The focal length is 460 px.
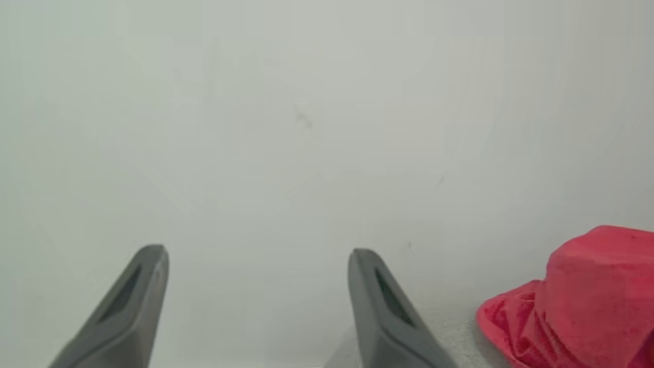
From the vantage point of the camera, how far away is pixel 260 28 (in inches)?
19.17

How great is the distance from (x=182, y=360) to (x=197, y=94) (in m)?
0.373

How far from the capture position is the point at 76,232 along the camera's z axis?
0.522 m

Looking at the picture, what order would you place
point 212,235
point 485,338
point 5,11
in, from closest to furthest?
point 485,338, point 5,11, point 212,235

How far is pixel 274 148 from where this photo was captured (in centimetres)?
53.2

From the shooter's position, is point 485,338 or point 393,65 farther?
point 393,65

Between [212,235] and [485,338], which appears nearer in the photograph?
[485,338]

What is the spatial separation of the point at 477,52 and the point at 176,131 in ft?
1.117

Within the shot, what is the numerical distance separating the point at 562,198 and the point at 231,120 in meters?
0.424

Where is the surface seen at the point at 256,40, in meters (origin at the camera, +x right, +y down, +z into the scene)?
(-0.076, -0.149, 0.491)

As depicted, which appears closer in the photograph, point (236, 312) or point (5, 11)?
point (5, 11)

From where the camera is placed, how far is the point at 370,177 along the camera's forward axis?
0.564 m

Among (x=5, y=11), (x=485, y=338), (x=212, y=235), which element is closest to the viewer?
(x=485, y=338)

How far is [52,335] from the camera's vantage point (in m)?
0.562

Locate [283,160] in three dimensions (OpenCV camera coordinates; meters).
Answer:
(-0.052, -0.027, 0.538)

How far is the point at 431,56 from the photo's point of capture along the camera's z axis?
20.80 inches

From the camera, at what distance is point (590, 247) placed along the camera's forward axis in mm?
290

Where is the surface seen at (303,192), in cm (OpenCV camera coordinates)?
(-3.0, 1.1, 55.6)

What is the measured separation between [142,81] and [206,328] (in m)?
0.332

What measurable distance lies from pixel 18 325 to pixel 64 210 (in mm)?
192

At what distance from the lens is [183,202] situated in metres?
0.534

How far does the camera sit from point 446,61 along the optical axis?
53.3cm

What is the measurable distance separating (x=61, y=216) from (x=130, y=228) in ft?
0.270
